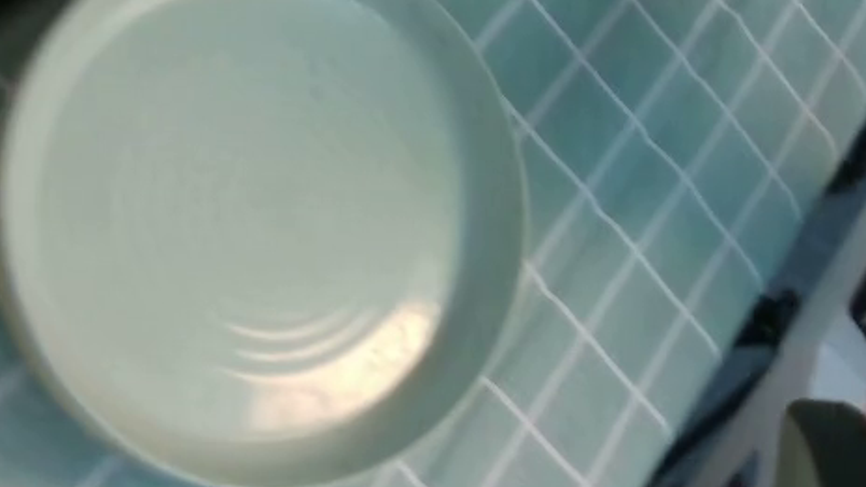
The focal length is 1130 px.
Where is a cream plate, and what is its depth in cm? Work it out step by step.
Pixel: (254, 222)
Endpoints: (3, 145), (517, 273)
Apparent span = √((517 - 3)² + (273 - 145)²) = 530 px
Physical span ≈ 19.6 cm
Distance = focal length × physical span / apparent span = 1130 × 19.6 / 530 = 41.8 cm
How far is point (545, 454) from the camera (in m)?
0.509
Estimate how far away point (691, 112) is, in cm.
61.7
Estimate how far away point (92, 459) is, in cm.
38.9
